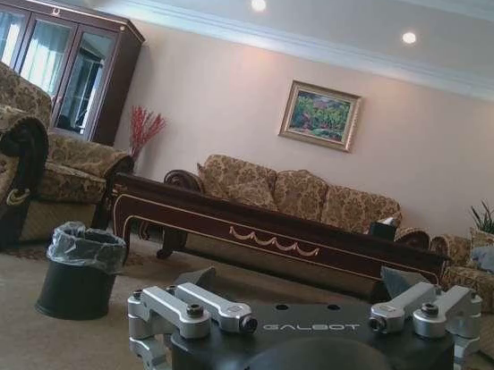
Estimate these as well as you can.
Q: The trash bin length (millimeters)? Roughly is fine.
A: about 334 millimetres
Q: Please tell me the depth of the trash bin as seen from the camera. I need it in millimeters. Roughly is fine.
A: about 1116 millimetres
